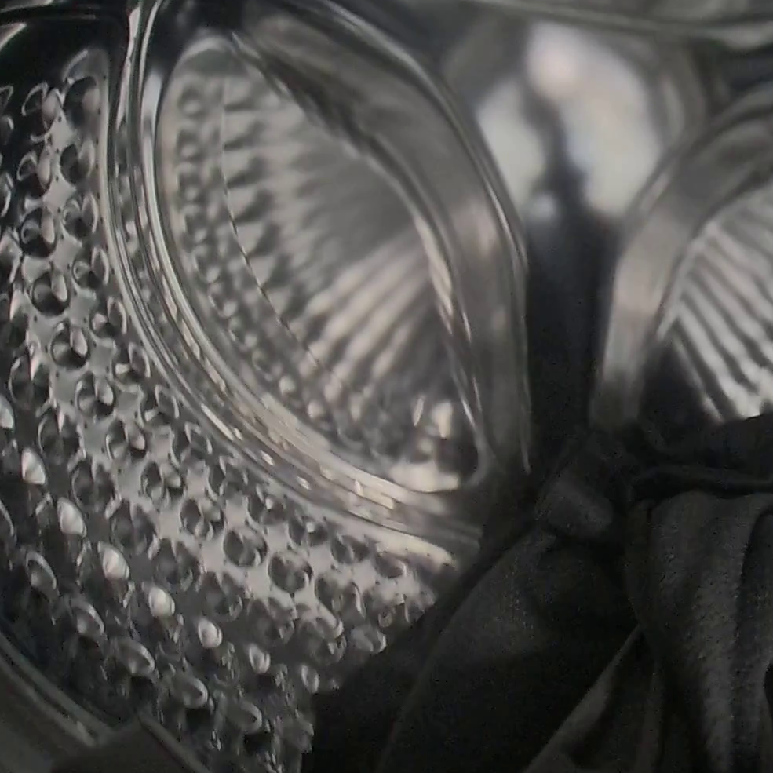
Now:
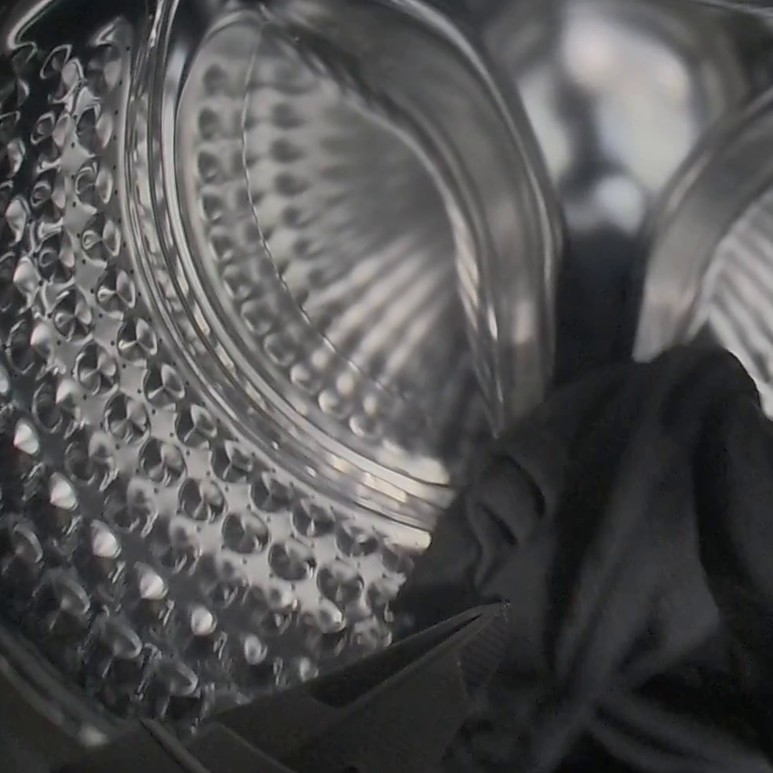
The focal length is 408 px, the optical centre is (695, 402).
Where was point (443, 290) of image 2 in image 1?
[421, 300]
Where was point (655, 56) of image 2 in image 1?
[617, 70]
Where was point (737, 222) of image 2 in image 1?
[707, 226]
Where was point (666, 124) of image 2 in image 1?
[631, 134]
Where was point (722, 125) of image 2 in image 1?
[686, 137]
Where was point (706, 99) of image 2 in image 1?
[668, 113]
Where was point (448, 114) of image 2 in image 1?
[419, 131]
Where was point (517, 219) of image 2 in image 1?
[484, 238]
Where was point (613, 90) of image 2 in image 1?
[578, 100]
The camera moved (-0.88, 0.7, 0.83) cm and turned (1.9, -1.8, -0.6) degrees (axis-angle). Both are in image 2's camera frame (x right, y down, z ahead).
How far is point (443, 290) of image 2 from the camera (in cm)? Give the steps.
In image 1: (421, 300)
Lens distortion: too large to triangulate
Depth by eye ≈ 15.9 cm
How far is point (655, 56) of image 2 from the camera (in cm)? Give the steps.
In image 1: (617, 70)
Lens distortion: too large to triangulate
Depth by eye ≈ 12.6 cm
